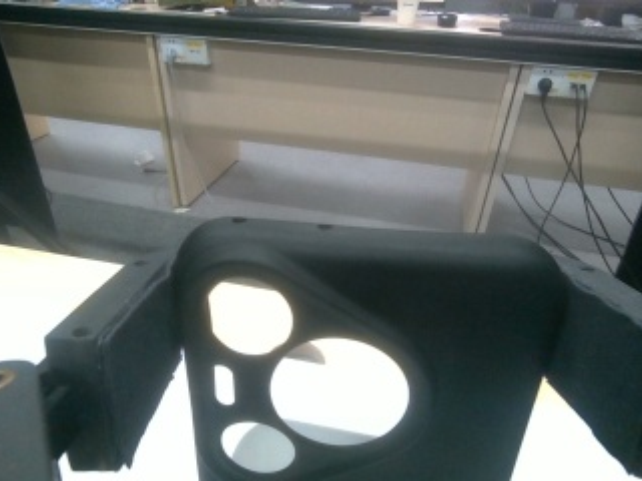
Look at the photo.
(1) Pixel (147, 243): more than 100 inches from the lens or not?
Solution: nope
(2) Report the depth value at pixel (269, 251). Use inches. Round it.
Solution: Its depth is about 3 inches.
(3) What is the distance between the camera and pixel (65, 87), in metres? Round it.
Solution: Roughly 1.62 metres.
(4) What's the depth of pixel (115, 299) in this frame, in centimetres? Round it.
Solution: Its depth is about 8 centimetres.
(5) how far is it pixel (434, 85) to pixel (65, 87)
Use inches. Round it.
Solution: approx 53 inches
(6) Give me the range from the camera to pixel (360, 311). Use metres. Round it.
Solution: I'd say 0.08 metres.
